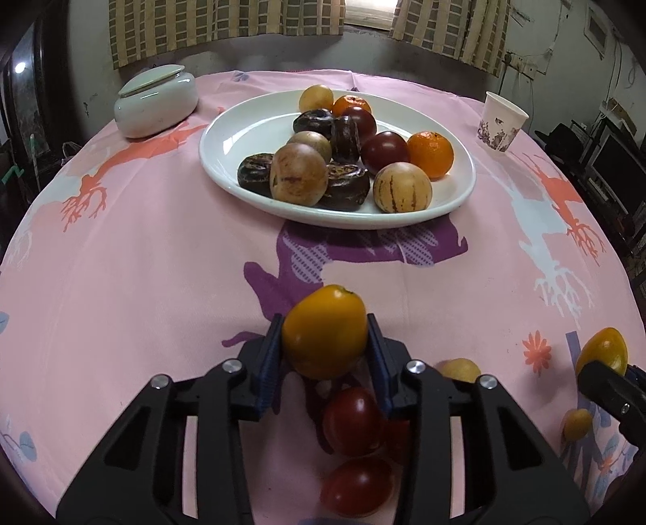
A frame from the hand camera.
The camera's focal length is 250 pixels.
| larger camera distance the spot at pixel (158, 261) or the smooth yellow-orange fruit at (326, 331) | The spot at pixel (158, 261). |
| estimated depth of the spot at pixel (433, 130) | 9 in. |
| the spot at pixel (423, 249) depth value | 6 in. |
| the spot at pixel (297, 310) vs the spot at pixel (287, 309) farther | The spot at pixel (287, 309). |
| the spot at pixel (406, 316) depth estimate | 5 in. |
| the spot at pixel (269, 96) camera range | 10 in. |
